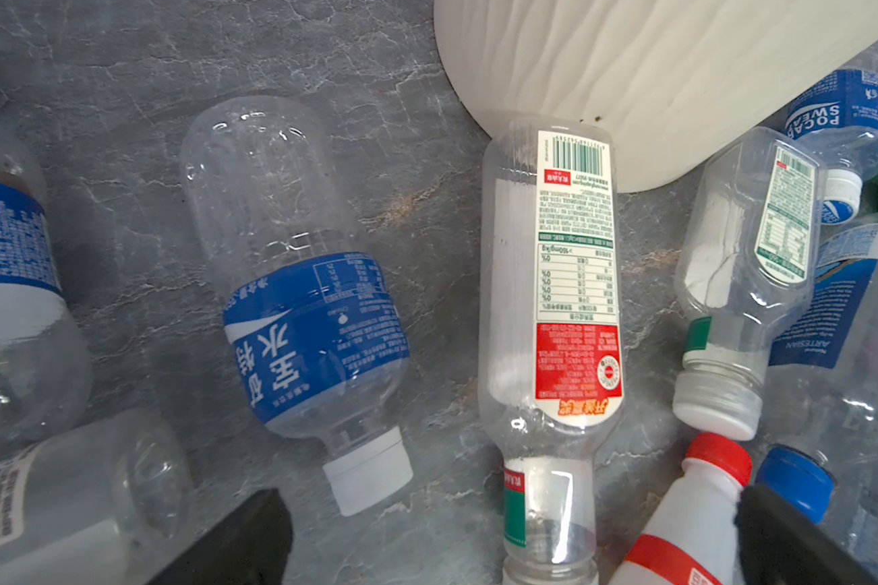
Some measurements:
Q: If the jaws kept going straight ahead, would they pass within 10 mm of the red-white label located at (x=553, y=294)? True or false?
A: false
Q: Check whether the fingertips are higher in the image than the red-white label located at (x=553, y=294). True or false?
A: False.
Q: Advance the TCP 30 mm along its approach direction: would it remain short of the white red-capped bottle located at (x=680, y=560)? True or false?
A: true
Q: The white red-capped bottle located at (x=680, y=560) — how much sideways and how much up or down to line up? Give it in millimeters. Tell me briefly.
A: That's 81 mm to the right and 118 mm down.
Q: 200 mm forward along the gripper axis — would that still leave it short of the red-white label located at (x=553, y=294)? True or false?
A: false
